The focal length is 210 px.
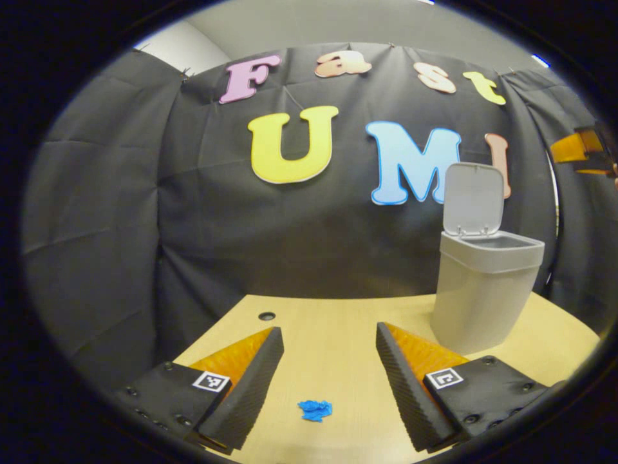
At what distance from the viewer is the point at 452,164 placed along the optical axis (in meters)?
0.397

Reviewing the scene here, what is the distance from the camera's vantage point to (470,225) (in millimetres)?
432

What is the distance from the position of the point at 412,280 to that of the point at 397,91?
847mm

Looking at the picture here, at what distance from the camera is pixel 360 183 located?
66.1cm

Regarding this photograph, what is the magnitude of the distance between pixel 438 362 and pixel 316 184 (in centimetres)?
67.6

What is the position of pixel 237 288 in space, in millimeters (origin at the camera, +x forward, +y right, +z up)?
(803, -307, -266)

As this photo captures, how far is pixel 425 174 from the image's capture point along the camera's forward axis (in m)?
0.593

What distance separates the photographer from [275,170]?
711 millimetres

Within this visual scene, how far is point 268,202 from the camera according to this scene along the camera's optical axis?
729mm

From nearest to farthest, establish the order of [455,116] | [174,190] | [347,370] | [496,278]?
[496,278], [347,370], [455,116], [174,190]

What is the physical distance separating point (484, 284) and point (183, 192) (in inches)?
42.60

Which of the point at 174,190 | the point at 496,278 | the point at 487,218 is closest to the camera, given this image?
the point at 496,278

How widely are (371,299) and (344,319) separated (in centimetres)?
16.9

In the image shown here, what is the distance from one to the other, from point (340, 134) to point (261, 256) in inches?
23.23

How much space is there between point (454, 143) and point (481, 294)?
0.625 metres

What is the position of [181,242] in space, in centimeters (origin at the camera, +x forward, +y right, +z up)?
(81.0, -58.6, -4.9)

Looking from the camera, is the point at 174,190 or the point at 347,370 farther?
the point at 174,190

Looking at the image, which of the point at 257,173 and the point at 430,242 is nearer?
the point at 430,242

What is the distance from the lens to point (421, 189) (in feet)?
1.970

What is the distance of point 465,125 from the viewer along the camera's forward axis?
1.788 ft

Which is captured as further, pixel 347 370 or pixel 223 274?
pixel 223 274

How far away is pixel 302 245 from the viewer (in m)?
0.729

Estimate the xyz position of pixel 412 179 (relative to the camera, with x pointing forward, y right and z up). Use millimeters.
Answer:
(603, 342, 203)
